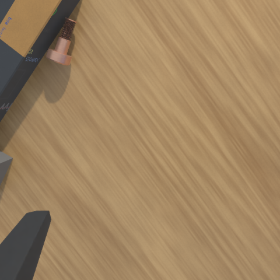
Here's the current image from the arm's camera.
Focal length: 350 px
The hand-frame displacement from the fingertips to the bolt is 6.5 centimetres left, 2.6 centimetres up and 12.1 centimetres forward.
